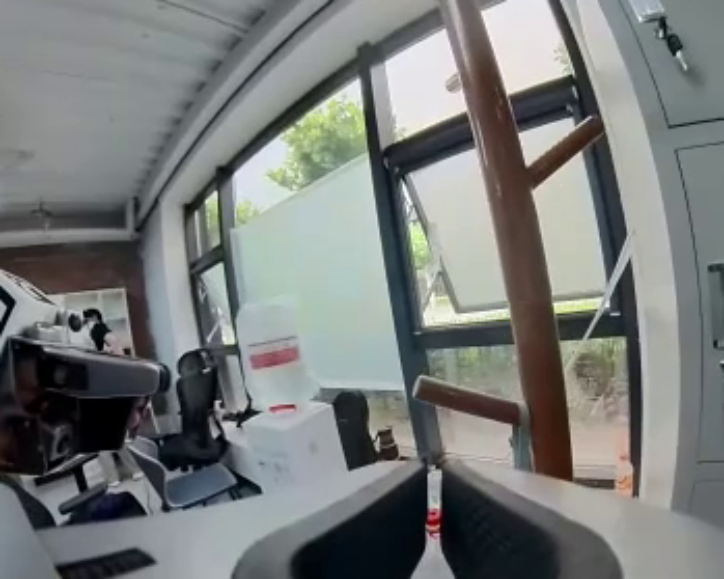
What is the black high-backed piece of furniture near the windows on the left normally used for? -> It is a chair, used for sitting on, usually at a desk.
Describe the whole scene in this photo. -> This is an indoor workspace with a white ceiling and large dark-framed windows, through which green leaves can be seen. A brown post with pegs stands in front of the glass, with chairs and a white box to its left and grey cabinet doors at the right edge. Two dark gripper fingers reach in from the bottom, and dark equipment sits at the left.
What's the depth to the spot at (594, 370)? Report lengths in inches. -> I'd say 39.5 inches.
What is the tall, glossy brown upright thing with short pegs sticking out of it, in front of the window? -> A brown post with pegs
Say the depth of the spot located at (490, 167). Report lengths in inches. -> 8.4 inches, roughly.
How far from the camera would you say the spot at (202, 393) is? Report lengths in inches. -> Depth: 90.0 inches.
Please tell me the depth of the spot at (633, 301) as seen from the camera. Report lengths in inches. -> I'd estimate 31.3 inches.
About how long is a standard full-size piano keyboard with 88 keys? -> It is about 1.2 metres, or roughly 4 feet, long.
